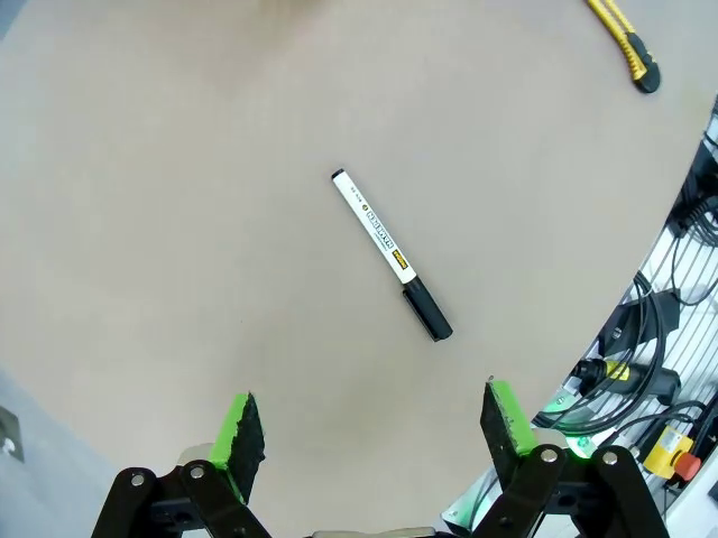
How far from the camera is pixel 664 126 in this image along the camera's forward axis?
270 mm

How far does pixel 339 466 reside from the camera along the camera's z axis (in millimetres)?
303

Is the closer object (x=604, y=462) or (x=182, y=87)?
(x=604, y=462)

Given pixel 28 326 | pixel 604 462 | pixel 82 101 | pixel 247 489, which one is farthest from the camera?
pixel 28 326

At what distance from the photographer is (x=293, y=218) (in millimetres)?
268

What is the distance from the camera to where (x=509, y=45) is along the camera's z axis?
0.833 feet

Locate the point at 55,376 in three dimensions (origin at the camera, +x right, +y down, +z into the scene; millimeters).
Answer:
(-264, 91, 278)

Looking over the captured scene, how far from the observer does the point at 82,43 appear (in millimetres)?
232

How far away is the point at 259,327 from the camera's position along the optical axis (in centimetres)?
27.9

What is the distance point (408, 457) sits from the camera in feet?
1.000

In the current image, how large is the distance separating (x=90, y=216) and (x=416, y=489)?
343 mm

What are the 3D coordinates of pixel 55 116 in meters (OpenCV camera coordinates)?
(-0.239, -0.125, 0.242)

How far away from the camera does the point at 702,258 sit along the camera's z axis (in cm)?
44.5

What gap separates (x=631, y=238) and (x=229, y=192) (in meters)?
0.317

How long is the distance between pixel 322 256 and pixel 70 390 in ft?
0.832

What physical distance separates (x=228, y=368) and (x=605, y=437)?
0.474 meters

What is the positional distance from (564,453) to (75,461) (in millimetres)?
499

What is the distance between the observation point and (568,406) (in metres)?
0.450

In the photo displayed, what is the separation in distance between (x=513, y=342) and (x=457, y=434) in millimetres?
87

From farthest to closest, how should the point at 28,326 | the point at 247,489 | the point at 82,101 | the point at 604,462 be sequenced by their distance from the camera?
the point at 28,326, the point at 82,101, the point at 247,489, the point at 604,462

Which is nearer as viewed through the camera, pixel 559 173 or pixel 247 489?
pixel 247 489

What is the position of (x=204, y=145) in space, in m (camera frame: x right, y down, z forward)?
(-0.104, -0.087, 0.255)

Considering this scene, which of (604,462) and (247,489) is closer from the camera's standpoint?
(604,462)
